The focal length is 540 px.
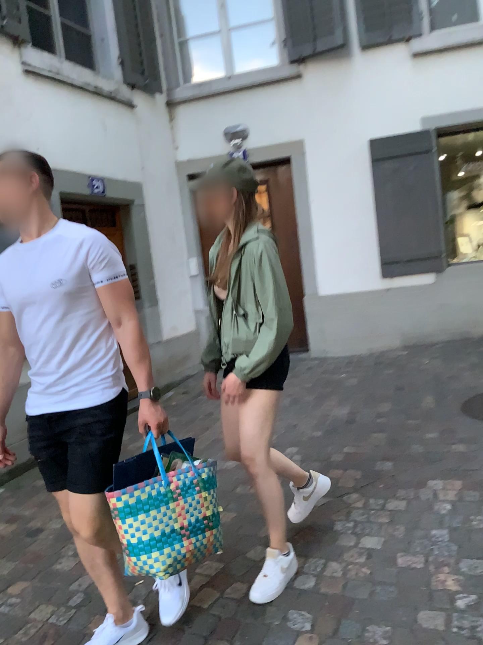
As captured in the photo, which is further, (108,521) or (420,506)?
(420,506)

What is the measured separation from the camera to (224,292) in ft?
7.02

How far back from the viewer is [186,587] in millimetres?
2059

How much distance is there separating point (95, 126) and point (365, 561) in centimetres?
403

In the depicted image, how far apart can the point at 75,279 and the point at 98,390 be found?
0.37 metres

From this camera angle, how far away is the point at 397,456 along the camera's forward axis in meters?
3.09

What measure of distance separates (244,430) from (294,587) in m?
0.65

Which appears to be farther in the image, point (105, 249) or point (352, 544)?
point (352, 544)

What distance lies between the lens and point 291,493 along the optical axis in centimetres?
252

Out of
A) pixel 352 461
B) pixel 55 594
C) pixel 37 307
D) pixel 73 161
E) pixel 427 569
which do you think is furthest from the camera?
pixel 73 161

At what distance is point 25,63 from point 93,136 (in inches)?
30.0

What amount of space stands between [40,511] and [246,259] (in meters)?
2.14

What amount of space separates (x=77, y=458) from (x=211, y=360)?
2.38 feet

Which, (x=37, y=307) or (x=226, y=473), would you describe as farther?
(x=226, y=473)

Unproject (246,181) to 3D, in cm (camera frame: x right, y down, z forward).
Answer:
(2, -51, 203)

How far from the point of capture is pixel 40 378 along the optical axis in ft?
5.93

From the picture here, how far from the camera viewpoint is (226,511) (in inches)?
91.5

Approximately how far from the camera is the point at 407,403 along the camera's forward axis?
155 inches

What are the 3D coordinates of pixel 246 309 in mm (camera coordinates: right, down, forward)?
(23, -21, 2020)

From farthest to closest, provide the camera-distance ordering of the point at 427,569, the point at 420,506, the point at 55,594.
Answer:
the point at 420,506 → the point at 55,594 → the point at 427,569

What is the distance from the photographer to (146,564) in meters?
1.64

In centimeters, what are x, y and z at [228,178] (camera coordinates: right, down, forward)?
(-4, -52, 203)

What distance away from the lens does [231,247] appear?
6.83 feet
